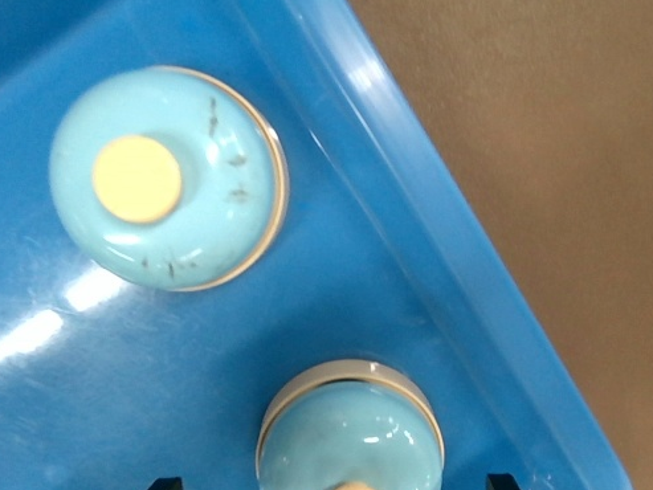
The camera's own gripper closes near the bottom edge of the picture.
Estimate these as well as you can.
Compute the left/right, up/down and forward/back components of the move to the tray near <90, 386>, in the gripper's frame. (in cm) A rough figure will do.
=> left 8, up 3, forward 2
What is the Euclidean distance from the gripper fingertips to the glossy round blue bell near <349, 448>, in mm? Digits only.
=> 24
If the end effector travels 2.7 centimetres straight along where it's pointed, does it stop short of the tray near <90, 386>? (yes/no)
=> no
